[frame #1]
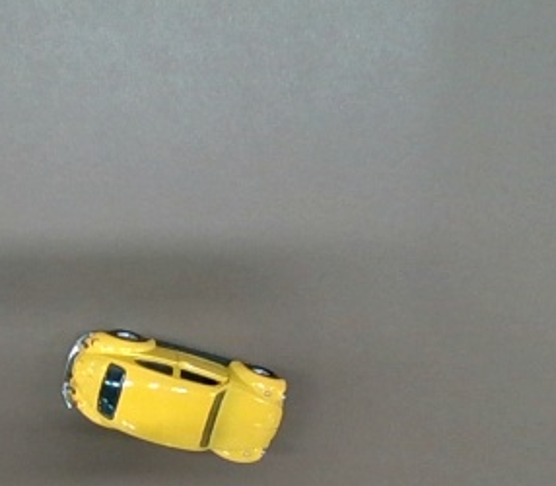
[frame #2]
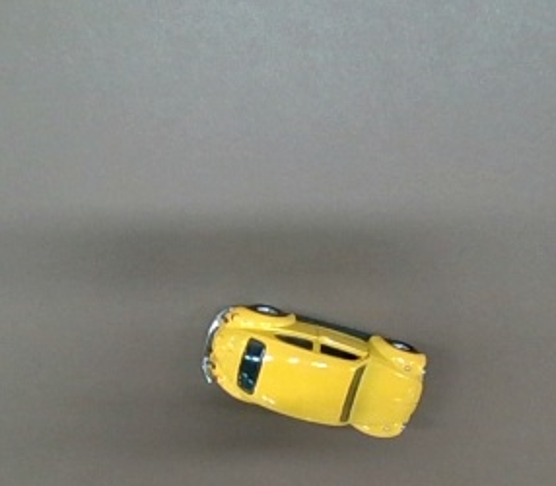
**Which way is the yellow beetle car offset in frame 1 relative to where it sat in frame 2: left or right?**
Left

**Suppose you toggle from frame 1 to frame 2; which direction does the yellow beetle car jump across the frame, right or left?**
Right

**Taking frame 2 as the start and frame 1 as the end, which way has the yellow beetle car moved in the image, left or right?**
Left

